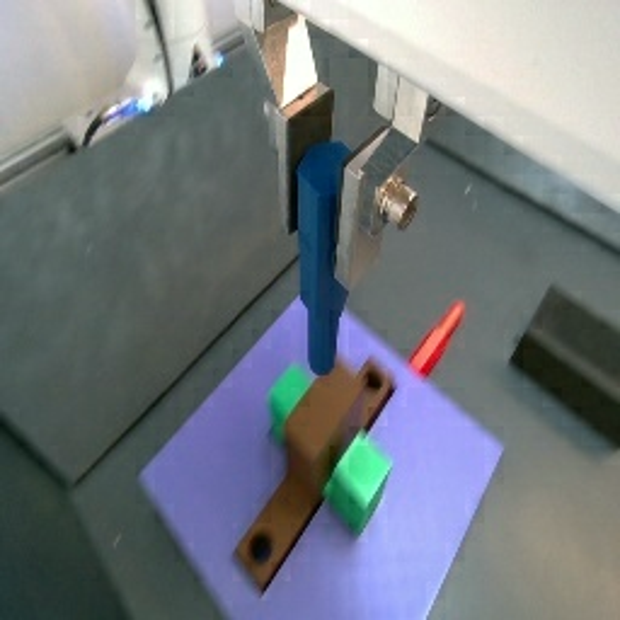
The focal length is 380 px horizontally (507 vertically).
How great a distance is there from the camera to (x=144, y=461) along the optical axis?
1.294ft

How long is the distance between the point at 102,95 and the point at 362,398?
846 mm

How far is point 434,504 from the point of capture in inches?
12.37

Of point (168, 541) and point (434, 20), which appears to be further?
point (168, 541)

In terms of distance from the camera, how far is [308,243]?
0.146 meters

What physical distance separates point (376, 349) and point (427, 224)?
9.44 inches

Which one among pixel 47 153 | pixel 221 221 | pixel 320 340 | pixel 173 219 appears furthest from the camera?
pixel 47 153

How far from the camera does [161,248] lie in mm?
427

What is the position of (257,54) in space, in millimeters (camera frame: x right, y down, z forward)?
(-14, -60, 116)

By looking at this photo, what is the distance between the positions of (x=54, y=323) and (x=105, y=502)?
14.3 cm

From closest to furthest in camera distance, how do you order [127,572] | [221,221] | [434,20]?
[434,20] < [127,572] < [221,221]

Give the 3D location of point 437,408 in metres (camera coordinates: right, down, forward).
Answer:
(0.127, 0.068, 0.357)

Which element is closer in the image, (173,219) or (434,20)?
(434,20)

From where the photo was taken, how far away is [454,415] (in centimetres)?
35.3

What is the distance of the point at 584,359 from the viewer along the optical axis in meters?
0.435

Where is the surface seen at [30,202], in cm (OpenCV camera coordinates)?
(-26.1, -8.0, 36.0)

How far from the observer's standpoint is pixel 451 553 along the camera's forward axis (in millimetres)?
296

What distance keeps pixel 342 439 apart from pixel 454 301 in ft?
0.888

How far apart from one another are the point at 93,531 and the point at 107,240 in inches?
8.58

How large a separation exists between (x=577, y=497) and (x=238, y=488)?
1.074 feet

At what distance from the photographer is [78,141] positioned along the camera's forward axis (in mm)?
672

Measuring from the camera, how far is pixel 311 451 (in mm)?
257

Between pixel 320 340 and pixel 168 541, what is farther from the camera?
pixel 168 541
